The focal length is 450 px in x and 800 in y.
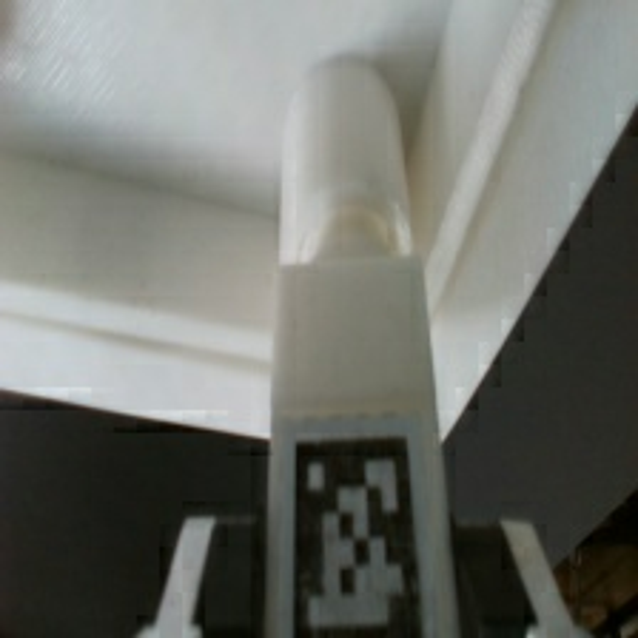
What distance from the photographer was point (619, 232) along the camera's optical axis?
14.9 cm

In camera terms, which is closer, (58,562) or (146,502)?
(146,502)

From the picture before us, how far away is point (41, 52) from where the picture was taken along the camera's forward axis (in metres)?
0.109

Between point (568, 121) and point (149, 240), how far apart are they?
0.101 meters

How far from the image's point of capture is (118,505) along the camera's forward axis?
0.226 metres

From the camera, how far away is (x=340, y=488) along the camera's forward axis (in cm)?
7.1

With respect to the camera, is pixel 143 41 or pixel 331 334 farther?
pixel 143 41

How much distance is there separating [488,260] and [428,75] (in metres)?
0.031

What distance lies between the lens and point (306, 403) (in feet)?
0.245

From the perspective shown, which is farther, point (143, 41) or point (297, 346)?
point (143, 41)

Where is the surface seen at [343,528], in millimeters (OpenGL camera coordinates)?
(3, -19, -70)

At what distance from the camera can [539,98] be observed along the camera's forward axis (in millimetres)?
88

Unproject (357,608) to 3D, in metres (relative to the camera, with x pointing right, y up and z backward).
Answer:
(0.005, -0.025, -0.067)

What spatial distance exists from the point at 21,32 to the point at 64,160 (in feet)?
0.071

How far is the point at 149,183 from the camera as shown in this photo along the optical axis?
4.99 inches

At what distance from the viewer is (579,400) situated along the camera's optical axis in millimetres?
195

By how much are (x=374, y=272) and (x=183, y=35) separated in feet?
0.200

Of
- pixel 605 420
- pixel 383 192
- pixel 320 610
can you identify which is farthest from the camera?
pixel 605 420

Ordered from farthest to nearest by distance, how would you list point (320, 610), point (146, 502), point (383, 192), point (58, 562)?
point (58, 562) → point (146, 502) → point (383, 192) → point (320, 610)

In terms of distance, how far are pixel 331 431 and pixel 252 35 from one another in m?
0.063

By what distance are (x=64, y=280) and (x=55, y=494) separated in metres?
0.135

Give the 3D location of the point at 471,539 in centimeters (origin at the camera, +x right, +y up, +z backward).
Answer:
(2.5, -2.1, -7.6)

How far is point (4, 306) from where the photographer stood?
0.373ft
